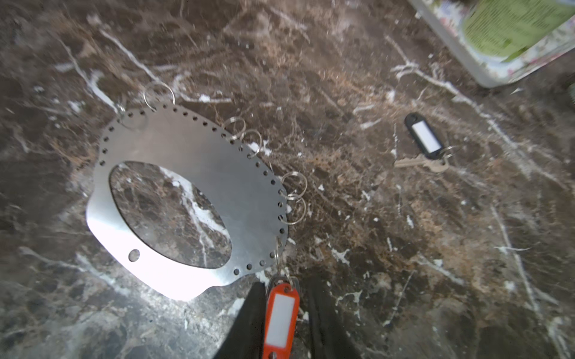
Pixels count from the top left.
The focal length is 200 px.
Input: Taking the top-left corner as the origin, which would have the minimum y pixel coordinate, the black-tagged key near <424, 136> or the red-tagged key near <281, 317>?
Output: the black-tagged key
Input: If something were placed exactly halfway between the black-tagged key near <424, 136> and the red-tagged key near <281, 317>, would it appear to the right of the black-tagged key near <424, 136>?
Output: no
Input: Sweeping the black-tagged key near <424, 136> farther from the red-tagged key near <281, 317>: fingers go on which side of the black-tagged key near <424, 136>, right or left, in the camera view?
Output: left
